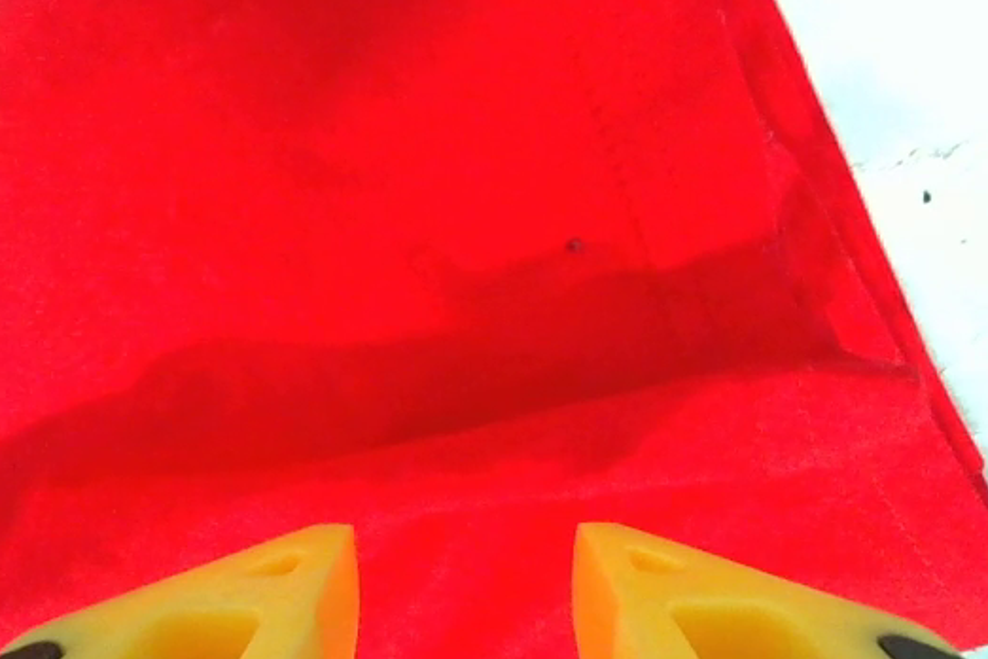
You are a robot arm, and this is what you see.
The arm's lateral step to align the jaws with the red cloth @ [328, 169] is 2.2cm left.
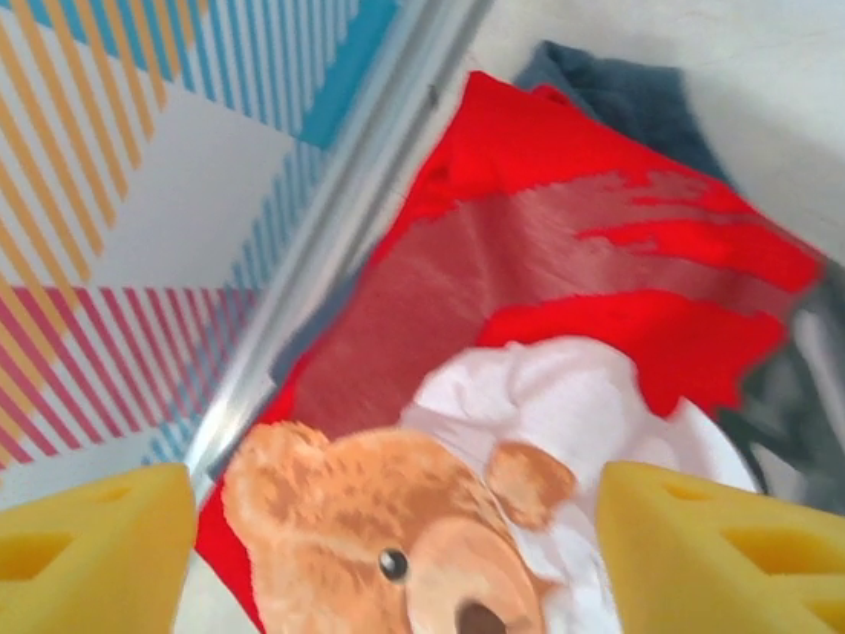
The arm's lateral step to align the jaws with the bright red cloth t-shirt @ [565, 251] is 5.2cm right.
